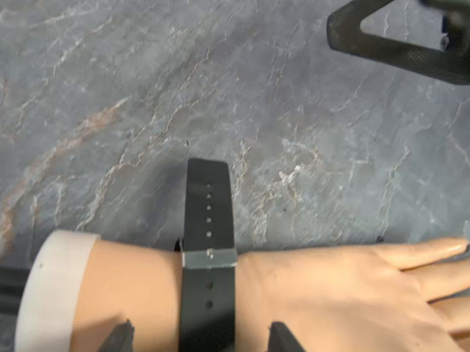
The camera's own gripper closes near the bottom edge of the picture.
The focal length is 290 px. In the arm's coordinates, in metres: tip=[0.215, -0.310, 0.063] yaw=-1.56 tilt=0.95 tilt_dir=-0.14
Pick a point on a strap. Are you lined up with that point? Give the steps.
Strap: at (209, 249)
Where the gripper would land if lowered vertically: (193, 339)
Offset right in the picture ≈ 0.005 m
Offset up in the picture ≈ 0.028 m
Picture right, in the arm's axes = (cos(yaw), sin(yaw)) = (cos(-1.56), sin(-1.56)) = (0.011, -1.000)
Picture up, in the arm's axes = (-sin(yaw), cos(yaw)) = (1.000, 0.011)
Move = offset right × picture right + offset up × picture up = 0.005 × (0.011, -1.000) + 0.028 × (1.000, 0.011) = (0.028, -0.005) m
New position = tip + move = (0.215, -0.310) + (0.028, -0.005) = (0.243, -0.315) m
Distance to move = √(0.028² + (-0.005)²) = 0.028 m
Lined up (within 0.02 m)? 0.028 ≥ 0.02, so no
